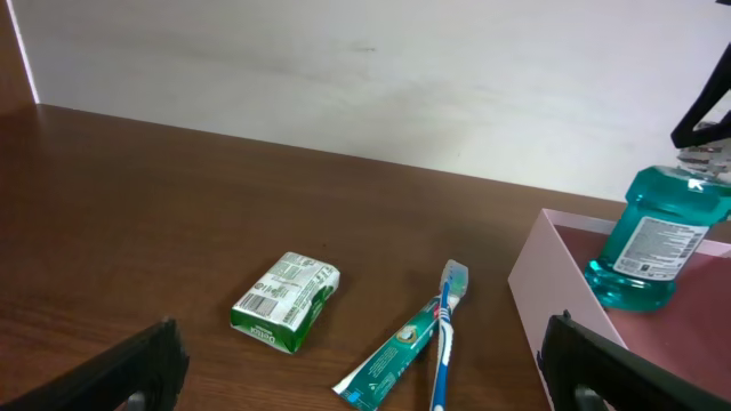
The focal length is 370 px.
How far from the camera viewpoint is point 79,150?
1.629 ft

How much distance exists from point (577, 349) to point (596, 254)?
0.343 metres

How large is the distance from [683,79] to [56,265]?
80.1cm

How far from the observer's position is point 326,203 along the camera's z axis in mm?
481

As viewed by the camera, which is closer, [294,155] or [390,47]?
[390,47]

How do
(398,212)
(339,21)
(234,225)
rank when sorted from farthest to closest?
(339,21)
(398,212)
(234,225)

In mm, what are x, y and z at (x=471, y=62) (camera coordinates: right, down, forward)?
(154, -212, 542)

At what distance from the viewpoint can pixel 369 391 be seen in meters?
0.254

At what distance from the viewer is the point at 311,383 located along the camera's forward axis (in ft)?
0.864

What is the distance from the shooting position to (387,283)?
0.367 meters

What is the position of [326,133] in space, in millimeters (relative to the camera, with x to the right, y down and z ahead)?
(-66, -121, 609)

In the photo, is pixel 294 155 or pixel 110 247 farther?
pixel 294 155

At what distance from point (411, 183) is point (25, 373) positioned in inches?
18.36

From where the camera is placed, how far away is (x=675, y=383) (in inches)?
2.43

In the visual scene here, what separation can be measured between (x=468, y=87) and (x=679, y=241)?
0.347 metres

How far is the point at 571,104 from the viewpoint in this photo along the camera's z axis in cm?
56.5

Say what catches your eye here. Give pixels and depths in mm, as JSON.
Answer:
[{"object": "box wall", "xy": [548, 274], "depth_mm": 314}, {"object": "bottle", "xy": [661, 244], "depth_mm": 309}]

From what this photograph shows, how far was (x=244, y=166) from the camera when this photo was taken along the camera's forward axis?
533 millimetres
